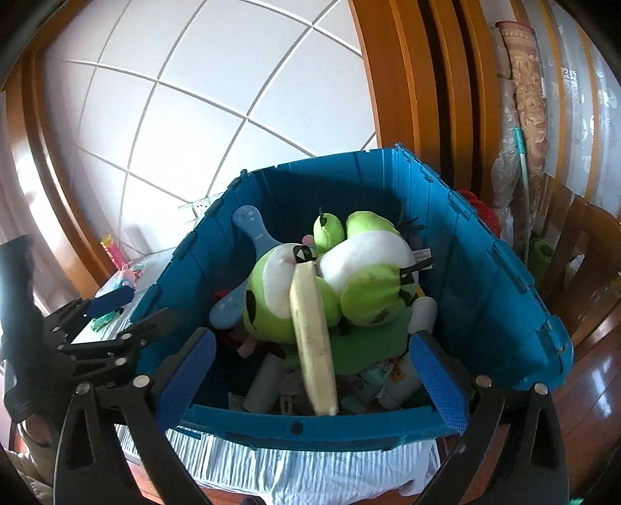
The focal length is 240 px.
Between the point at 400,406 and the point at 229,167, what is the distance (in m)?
0.889

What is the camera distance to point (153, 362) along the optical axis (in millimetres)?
200

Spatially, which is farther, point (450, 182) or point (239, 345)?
point (450, 182)

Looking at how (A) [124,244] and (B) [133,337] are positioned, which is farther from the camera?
(A) [124,244]

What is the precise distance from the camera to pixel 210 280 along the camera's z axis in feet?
1.125

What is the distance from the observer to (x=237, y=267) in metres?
0.431

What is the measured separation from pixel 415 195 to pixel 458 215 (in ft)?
0.556

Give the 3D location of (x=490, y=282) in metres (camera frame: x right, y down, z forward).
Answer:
(0.179, 0.021, 0.188)

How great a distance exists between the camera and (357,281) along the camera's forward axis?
206 mm

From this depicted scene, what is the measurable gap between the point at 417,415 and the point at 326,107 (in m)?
0.849

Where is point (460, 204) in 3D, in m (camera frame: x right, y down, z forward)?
(0.185, -0.071, 0.248)

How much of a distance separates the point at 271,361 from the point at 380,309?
0.680 ft

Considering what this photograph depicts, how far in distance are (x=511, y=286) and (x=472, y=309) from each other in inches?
3.08

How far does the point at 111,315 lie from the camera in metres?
0.671

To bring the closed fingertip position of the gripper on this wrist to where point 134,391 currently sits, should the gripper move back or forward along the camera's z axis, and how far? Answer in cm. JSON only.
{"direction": "back", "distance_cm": 7.3}

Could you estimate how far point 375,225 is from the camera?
0.257 meters

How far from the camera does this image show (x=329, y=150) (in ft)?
2.608

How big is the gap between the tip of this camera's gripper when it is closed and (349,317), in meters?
0.090

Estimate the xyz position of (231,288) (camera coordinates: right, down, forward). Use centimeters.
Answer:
(-13.6, 4.7, 39.7)

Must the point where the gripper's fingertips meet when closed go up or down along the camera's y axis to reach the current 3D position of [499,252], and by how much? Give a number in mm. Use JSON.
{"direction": "up", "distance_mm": 45}

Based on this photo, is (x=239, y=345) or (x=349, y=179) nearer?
(x=239, y=345)

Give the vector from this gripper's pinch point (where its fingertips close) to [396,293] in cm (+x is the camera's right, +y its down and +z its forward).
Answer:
(7.3, -1.0, 6.7)

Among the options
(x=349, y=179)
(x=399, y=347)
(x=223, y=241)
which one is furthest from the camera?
(x=349, y=179)

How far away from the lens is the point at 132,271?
0.821 meters

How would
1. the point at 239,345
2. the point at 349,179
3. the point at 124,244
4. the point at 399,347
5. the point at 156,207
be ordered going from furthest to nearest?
1. the point at 124,244
2. the point at 156,207
3. the point at 349,179
4. the point at 239,345
5. the point at 399,347

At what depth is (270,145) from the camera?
77.4 cm

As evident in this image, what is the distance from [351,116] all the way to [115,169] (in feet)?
3.361
